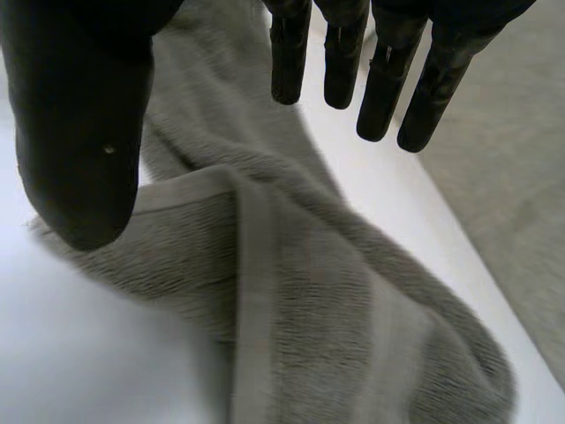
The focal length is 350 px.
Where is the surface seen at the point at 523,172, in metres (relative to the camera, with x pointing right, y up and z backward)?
(0.437, 0.065, -0.619)

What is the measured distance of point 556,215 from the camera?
0.573 meters

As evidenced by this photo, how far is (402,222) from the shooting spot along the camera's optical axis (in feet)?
1.703

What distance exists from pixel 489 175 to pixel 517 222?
0.102 meters

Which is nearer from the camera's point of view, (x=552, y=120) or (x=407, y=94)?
(x=552, y=120)

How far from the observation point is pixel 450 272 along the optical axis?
52.7 cm

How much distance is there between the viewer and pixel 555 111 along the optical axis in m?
0.596

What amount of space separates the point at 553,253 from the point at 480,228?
0.120 m

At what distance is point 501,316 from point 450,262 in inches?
4.85

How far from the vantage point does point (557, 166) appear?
0.582 meters

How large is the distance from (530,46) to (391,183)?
1.265 ft

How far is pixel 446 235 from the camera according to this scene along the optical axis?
1.986ft

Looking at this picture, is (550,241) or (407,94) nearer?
(550,241)

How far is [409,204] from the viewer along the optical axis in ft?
1.894

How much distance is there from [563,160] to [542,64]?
0.184 metres

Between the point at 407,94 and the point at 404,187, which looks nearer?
the point at 404,187

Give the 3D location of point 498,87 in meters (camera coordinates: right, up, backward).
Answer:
(0.428, 0.238, -0.672)

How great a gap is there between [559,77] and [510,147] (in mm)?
136

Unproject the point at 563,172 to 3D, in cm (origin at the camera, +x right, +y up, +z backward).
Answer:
(47.5, 6.1, -57.5)

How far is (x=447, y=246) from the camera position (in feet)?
1.906

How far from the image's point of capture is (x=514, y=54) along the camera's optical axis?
25.98 inches
